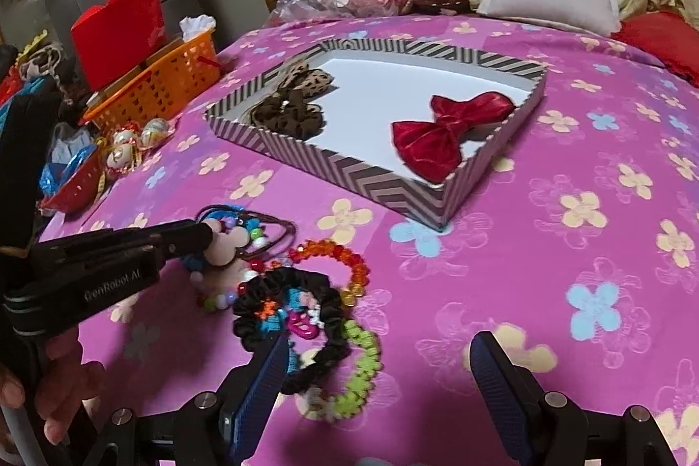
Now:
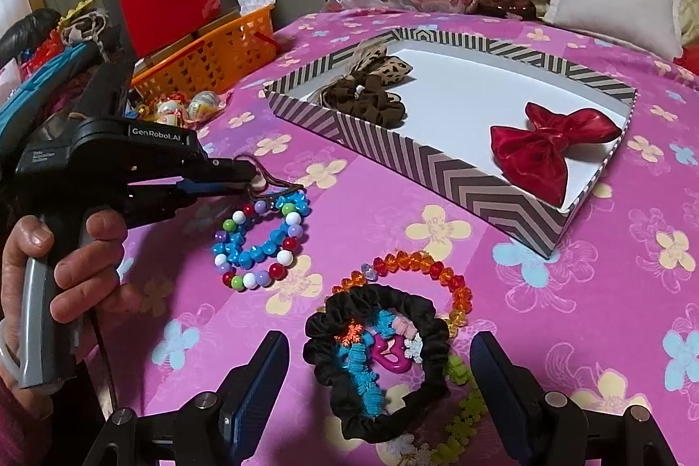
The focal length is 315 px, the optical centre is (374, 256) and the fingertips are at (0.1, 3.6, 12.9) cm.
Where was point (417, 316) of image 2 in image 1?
[313, 288]
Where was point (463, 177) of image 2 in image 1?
[357, 171]
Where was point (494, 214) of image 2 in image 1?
[388, 199]
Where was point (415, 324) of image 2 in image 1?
[314, 295]
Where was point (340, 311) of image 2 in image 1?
[256, 291]
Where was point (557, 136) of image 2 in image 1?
[455, 122]
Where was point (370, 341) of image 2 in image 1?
[285, 315]
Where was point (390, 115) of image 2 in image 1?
[309, 125]
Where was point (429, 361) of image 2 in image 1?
[327, 325]
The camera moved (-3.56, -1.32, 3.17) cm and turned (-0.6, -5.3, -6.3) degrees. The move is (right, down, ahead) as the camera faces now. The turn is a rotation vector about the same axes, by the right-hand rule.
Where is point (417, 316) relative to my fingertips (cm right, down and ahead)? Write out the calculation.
In image 1: (313, 288)
Lens distortion: small
With the camera's turn undone = (313, 288) rotated by (0.6, 5.3, 6.3) degrees = (340, 279)
Parallax in x = 340 - 417 = -77 px
Pixels from centre = 340 - 374 = -34 px
Depth = (focal length * move right - pixels from centre * move ahead) / parallax = (315 * (-3.56) - (-34) * 3.17) / (-77) = (-1121.4 - (-107.78)) / (-77) = -1013.62 / (-77) = 13.2 cm
Right of the camera = (x - centre x) * depth / focal length = (417 - 374) * 13.2 / 315 = 1.8 cm
Down from the camera = (y - centre y) * depth / focal length = (316 - 256) * 13.2 / 315 = 2.5 cm
From the fingertips = (right, down, depth) - fingertips = (1.8, 2.5, 13.2) - (0.1, 3.6, 12.9) = (1.7, -1.1, 0.3) cm
Between the fingers? maybe
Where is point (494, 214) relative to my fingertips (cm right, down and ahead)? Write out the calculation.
In image 1: (388, 199)
Lens distortion: too large to triangulate
Depth: about 16.7 cm
Right of the camera: about 6.7 cm
Down from the camera: about -2.4 cm
From the fingertips = (right, down, depth) - fingertips = (6.7, -2.4, 16.7) - (0.1, 3.6, 12.9) = (6.6, -6.0, 3.8) cm
Between the fingers? no
